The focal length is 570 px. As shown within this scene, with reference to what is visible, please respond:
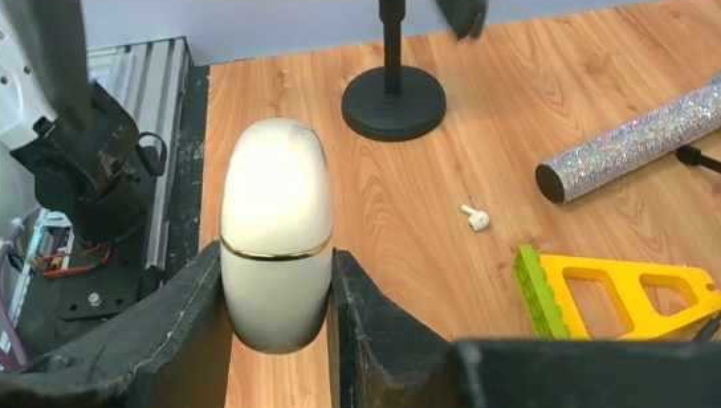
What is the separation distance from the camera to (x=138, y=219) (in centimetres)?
50.7

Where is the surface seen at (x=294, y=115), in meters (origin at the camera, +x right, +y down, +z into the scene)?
(-0.073, -0.096, 0.615)

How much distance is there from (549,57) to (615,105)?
0.10 meters

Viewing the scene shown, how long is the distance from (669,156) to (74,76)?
0.55m

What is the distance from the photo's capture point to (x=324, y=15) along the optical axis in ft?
2.39

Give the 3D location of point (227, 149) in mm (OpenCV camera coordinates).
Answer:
(-141, -58, 589)

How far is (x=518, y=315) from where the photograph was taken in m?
0.45

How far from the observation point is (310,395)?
0.42 m

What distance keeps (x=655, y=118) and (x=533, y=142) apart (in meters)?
0.10

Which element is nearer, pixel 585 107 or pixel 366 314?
pixel 366 314

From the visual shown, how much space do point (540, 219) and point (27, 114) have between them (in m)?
0.42

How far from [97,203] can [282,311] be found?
0.41m

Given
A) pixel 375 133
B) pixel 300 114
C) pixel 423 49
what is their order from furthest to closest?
pixel 423 49 → pixel 300 114 → pixel 375 133

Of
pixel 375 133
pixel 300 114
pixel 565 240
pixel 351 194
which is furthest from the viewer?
pixel 300 114

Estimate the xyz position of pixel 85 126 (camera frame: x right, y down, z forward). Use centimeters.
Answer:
(-6.2, -1.7, 12.2)

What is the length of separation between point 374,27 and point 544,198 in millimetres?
352

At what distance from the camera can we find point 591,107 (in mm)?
598

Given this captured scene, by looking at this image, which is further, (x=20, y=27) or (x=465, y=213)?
(x=465, y=213)

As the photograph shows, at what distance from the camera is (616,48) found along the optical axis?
2.154 ft

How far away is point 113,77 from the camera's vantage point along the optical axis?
2.226 ft

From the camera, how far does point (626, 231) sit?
0.50m

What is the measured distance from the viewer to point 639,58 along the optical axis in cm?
64.3

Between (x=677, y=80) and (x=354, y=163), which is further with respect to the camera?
(x=677, y=80)
